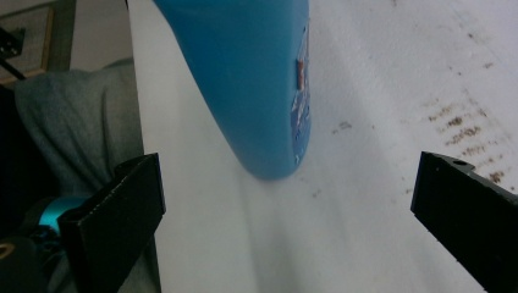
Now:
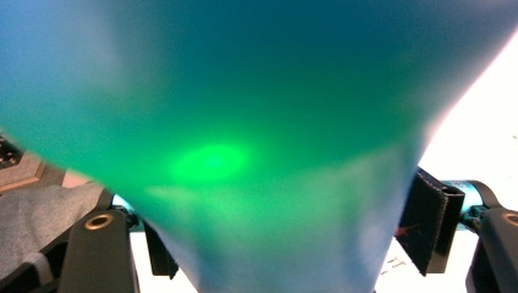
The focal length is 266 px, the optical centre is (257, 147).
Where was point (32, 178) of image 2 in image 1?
[39, 70]
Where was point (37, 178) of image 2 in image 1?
[43, 70]
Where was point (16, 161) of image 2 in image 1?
[18, 52]
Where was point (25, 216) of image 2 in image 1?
[60, 93]
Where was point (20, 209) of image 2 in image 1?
[53, 87]
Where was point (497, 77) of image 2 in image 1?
out of view
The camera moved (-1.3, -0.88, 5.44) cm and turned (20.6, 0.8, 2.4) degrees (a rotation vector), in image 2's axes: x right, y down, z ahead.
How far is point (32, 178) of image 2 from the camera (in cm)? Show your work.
In image 1: (39, 70)
Lens distortion: small
Corrected for the turn = (39, 70) rotated by (-20.6, -0.8, -2.4) degrees = (39, 176)
Shift in x = 39 - 32 = 7 px, too small to triangulate
Estimated depth ~ 130.5 cm
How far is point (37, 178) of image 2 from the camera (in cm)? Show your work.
In image 1: (43, 70)
Lens distortion: small
Corrected for the turn = (43, 70) rotated by (-20.6, -0.8, -2.4) degrees = (43, 176)
Shift in x = 43 - 37 = 6 px, too small to triangulate
Estimated depth ~ 131.0 cm
